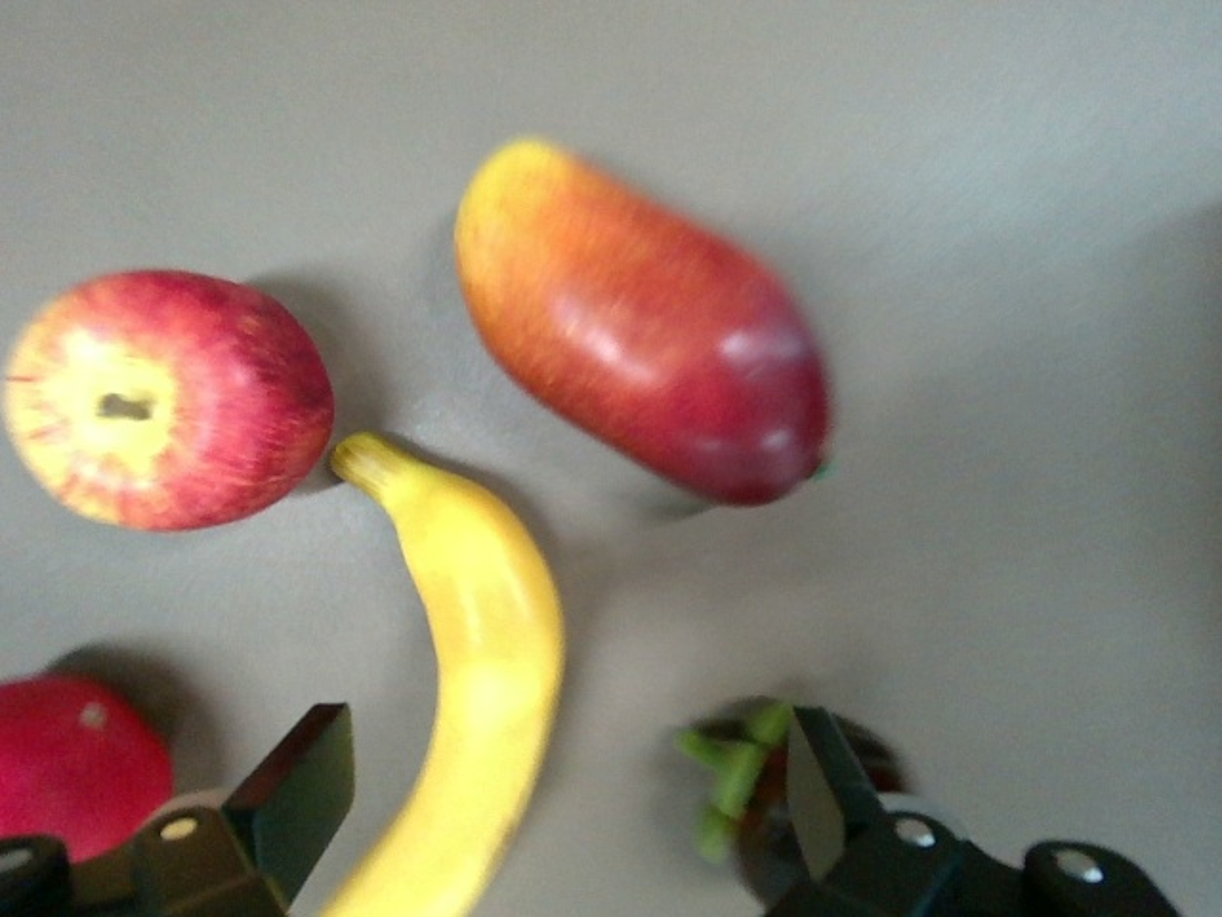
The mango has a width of 62mm.
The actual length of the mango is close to 116mm.
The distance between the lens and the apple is 177mm.
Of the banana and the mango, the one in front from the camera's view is the mango.
